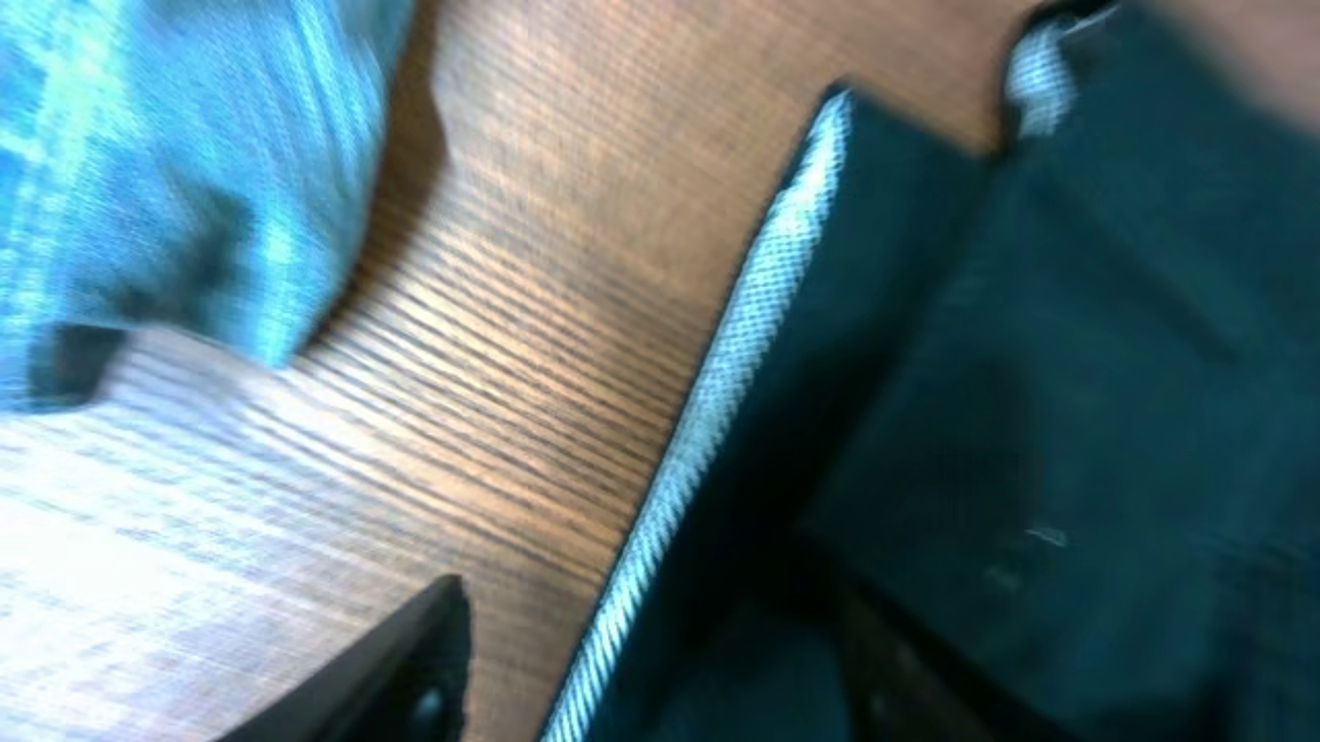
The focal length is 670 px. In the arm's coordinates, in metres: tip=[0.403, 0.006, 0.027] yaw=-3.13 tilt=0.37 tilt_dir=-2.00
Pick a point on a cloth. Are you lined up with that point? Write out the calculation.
Cloth: pixel (194, 110)
Where the gripper would land: (631, 533)
Gap right in the image ≈ -0.055 m
Gap up in the image ≈ 0.066 m
Image right, in the arm's axes = (cos(yaw), sin(yaw)) = (cos(-3.13), sin(-3.13)) = (-1.000, -0.012)
Image up, in the arm's axes = (-sin(yaw), cos(yaw)) = (0.012, -1.000)
Move = gap right · image right + gap up · image up = -0.055 · (-1.000, -0.012) + 0.066 · (0.012, -1.000) = (0.056, -0.065) m
New position = tip + move = (0.403, 0.006) + (0.056, -0.065) = (0.459, -0.059) m
Distance to move = √(0.056² + (-0.065)²) = 0.086 m
Lined up (within 0.02 m)? 0.086 ≥ 0.02, so no
